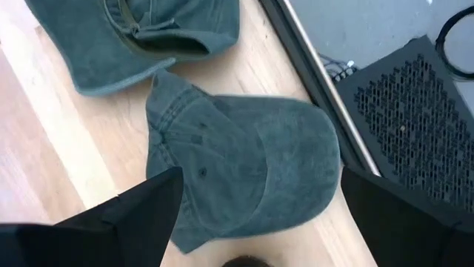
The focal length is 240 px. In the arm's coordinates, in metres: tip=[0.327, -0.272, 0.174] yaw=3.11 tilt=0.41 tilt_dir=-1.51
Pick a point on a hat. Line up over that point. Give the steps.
Hat: at (252, 147)
Going straight down, the gripper lands at: (254, 160)
Gap right in the image ≈ -0.002 m
Gap up in the image ≈ 0.012 m
Image right, in the arm's axes = (cos(yaw), sin(yaw)) = (cos(3.11), sin(3.11)) = (-1.000, 0.032)
Image up, in the arm's axes = (-sin(yaw), cos(yaw)) = (-0.032, -1.000)
Move = gap right × image right + gap up × image up = -0.002 × (-1.000, 0.032) + 0.012 × (-0.032, -1.000) = (0.002, -0.012) m
New position = tip + move = (0.327, -0.272) + (0.002, -0.012) = (0.329, -0.284) m
Distance to move = √(0.002² + (-0.012)²) = 0.012 m
Lined up before moving (within 0.02 m)? 0.012 < 0.02, so yes
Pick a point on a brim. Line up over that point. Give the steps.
Brim: at (293, 126)
Going straight down, the gripper lands at: (254, 160)
Gap right in the image ≈ 0.039 m
Gap up in the image ≈ 0.033 m
Image right, in the arm's axes = (cos(yaw), sin(yaw)) = (cos(3.11), sin(3.11)) = (-1.000, 0.032)
Image up, in the arm's axes = (-sin(yaw), cos(yaw)) = (-0.032, -1.000)
Move = gap right × image right + gap up × image up = 0.039 × (-1.000, 0.032) + 0.033 × (-0.032, -1.000) = (-0.040, -0.032) m
New position = tip + move = (0.327, -0.272) + (-0.040, -0.032) = (0.287, -0.304) m
Distance to move = √((-0.040)² + (-0.032)²) = 0.051 m
Lined up before moving (within 0.02 m)? 0.051 ≥ 0.02, so no
